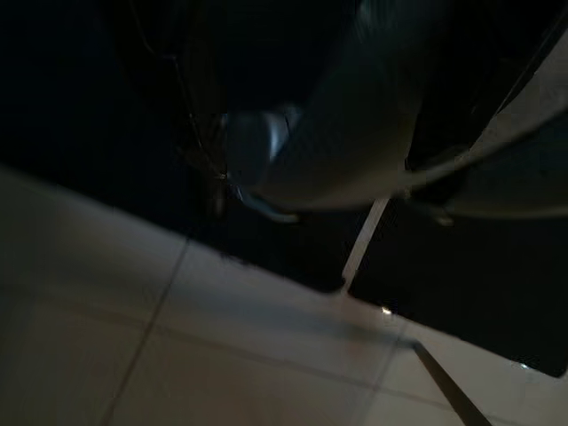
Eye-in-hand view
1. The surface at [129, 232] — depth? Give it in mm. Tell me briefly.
Depth: 585mm.
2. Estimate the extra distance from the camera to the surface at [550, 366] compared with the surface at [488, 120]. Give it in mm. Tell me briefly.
Something like 1017mm.
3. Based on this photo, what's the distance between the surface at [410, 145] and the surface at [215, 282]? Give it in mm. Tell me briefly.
Best guess: 596mm.
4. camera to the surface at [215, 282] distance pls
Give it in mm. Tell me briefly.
Maybe 656mm.
